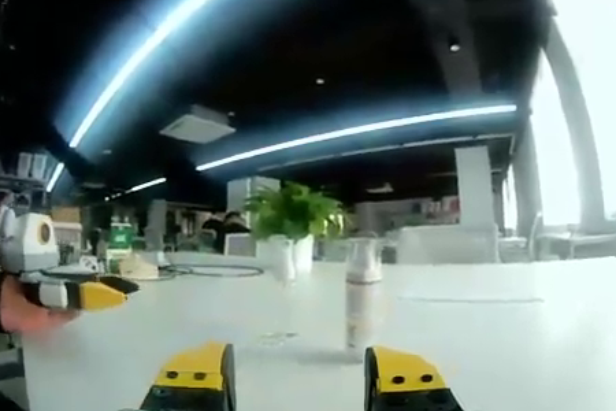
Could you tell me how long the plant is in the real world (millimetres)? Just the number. 332
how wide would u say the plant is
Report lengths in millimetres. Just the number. 187
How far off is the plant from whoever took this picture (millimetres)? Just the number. 964
